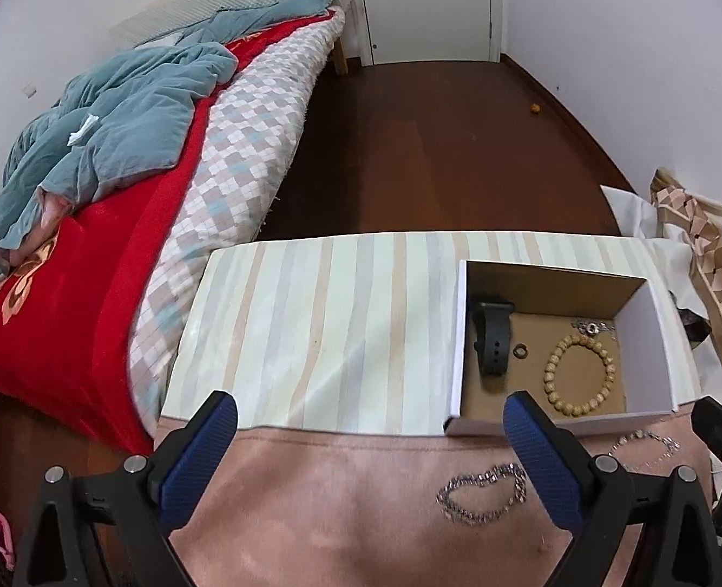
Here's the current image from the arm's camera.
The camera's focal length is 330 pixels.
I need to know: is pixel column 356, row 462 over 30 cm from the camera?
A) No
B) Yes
A
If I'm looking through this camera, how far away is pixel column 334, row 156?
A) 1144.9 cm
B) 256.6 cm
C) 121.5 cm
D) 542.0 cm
C
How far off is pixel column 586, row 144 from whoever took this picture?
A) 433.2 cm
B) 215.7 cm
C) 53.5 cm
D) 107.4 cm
D
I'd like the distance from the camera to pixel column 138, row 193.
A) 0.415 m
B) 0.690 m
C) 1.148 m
A
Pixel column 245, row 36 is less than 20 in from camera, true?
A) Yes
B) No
B
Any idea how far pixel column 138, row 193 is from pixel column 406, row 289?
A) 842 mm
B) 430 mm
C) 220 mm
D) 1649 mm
B
